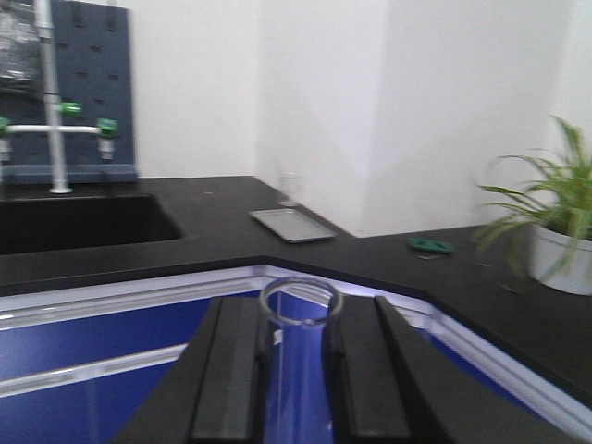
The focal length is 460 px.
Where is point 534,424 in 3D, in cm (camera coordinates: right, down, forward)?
(3.4, 3.1, 6.5)

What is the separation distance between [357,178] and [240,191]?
49.8 centimetres

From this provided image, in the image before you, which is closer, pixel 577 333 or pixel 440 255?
pixel 577 333

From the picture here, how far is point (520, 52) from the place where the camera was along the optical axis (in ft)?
4.321

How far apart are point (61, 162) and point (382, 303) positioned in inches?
56.50

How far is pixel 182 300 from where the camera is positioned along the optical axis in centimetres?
101.1

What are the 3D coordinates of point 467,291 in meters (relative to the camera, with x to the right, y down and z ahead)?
(0.365, 0.180, 0.975)

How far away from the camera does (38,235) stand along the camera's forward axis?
1.307 metres

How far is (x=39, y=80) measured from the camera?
4.342ft

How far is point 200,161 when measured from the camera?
1697 millimetres

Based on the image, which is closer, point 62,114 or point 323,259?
point 323,259

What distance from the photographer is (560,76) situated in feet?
4.700

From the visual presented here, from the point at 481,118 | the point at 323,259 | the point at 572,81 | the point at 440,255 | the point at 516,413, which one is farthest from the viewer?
the point at 572,81

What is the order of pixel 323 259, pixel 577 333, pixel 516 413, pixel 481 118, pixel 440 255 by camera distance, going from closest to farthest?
pixel 516 413, pixel 577 333, pixel 323 259, pixel 440 255, pixel 481 118

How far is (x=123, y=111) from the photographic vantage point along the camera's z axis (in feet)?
4.936

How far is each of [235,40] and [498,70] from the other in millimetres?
875

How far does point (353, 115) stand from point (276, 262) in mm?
445

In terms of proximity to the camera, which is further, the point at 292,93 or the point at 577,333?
the point at 292,93

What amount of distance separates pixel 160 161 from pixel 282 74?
1.739 ft

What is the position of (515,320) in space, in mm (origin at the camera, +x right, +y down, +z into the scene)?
(418, 216, 874)

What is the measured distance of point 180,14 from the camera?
151.2 cm

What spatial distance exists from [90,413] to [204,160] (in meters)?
0.951

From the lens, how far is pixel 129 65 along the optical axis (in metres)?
1.474
